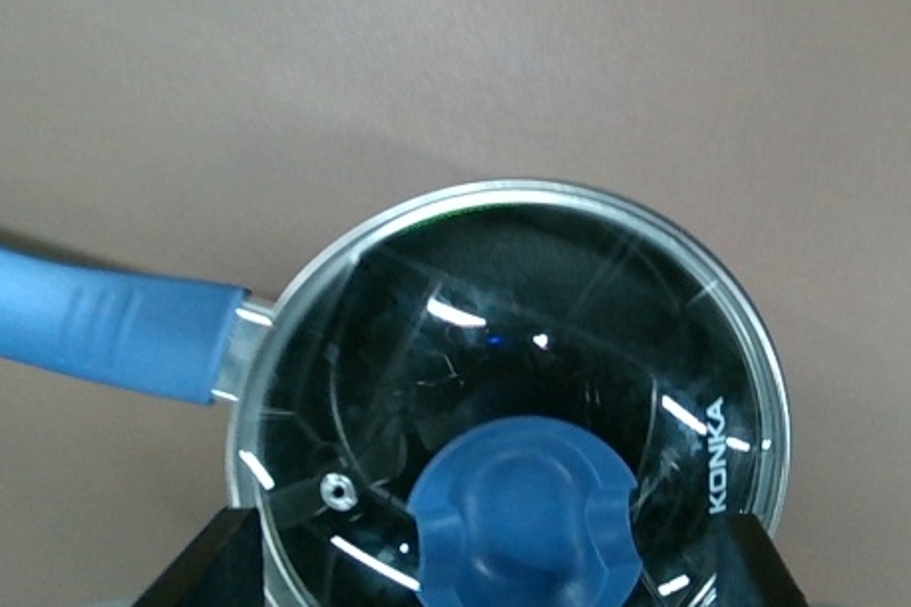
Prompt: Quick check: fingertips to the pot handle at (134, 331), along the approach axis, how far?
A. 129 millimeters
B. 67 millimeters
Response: B. 67 millimeters

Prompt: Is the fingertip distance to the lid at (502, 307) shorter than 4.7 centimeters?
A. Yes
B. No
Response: B. No

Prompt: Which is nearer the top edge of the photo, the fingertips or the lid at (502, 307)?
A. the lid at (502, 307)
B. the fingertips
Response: A. the lid at (502, 307)

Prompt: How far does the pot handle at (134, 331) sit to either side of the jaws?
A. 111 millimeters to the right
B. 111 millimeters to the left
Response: B. 111 millimeters to the left

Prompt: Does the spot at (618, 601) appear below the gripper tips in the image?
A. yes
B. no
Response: A. yes

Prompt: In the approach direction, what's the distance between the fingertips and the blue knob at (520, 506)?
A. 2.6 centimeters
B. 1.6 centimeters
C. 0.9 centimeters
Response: A. 2.6 centimeters

